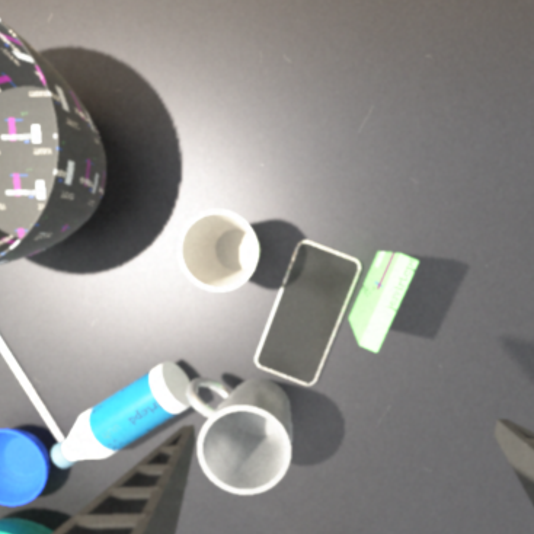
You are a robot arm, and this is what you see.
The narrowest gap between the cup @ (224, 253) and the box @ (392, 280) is 11.0 cm.
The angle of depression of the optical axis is 82 degrees.
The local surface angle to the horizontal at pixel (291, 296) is 0 degrees.
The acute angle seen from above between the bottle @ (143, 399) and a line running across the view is 33 degrees.
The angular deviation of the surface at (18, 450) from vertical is 90 degrees.
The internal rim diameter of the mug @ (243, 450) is 8.0 cm.
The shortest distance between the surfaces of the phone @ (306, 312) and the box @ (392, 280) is 0.9 cm.
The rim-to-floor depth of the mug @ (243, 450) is 9.7 cm.
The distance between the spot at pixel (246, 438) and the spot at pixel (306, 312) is 16.4 cm.
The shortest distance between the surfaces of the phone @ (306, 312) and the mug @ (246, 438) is 1.2 cm.
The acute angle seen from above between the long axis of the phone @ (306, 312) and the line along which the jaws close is 69 degrees.
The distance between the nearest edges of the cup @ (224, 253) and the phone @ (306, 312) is 3.6 cm.
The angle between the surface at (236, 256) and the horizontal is 0 degrees.
